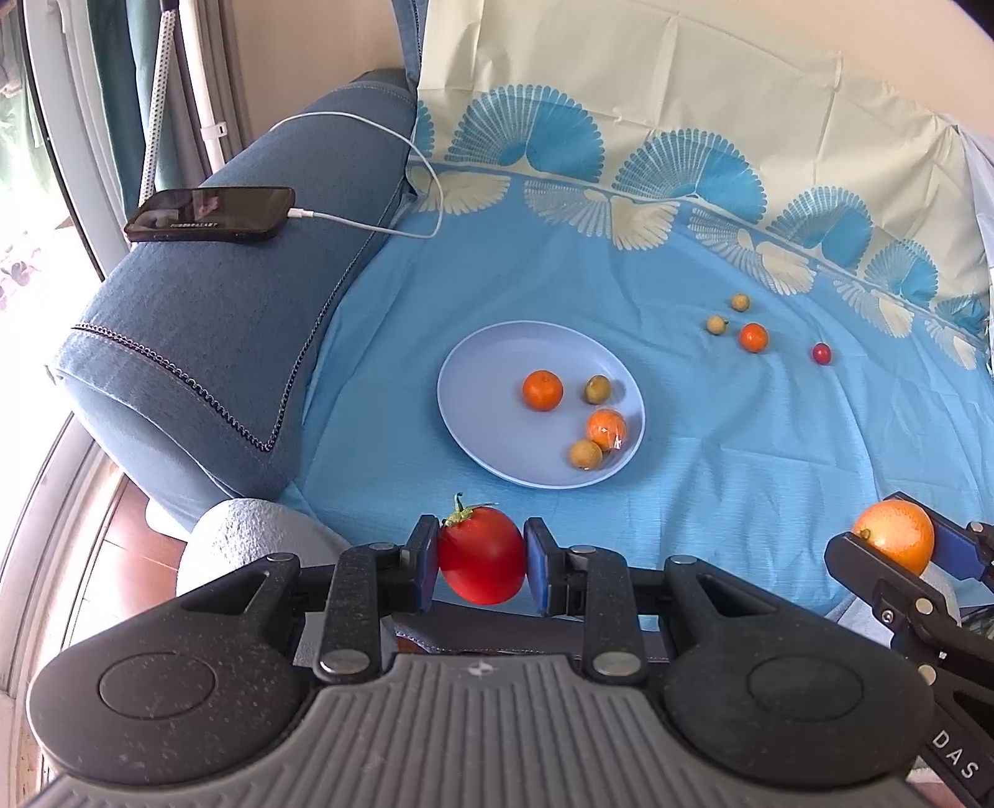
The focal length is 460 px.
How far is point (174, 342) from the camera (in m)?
0.268
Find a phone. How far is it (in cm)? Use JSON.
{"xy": [243, 211], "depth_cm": 33.3}
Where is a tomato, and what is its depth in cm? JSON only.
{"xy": [481, 548], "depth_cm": 13.4}
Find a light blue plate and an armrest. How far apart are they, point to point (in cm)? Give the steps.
Light blue plate: at (522, 444), depth: about 41.1 cm
Armrest: at (187, 363), depth: about 27.0 cm
Gap in the image plane: about 24.5 cm
Depth gap = 41.1 - 27.0 = 14.1 cm
Distance = sqrt(gap in the image plane^2 + depth gap^2) = sqrt(24.5^2 + 14.1^2) = 28.3 cm
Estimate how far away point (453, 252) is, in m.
0.583
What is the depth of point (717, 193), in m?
0.646
